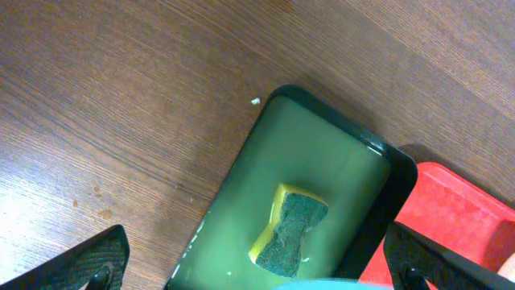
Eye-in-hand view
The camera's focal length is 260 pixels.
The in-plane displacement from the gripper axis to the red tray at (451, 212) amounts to 26 centimetres to the right and 16 centimetres down.
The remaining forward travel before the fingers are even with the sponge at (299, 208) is 15 centimetres.
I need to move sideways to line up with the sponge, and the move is 4 centimetres to the right.
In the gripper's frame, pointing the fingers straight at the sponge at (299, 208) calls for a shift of 4 centimetres to the right and 11 centimetres down.
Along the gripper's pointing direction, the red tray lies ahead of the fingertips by 20 centimetres.
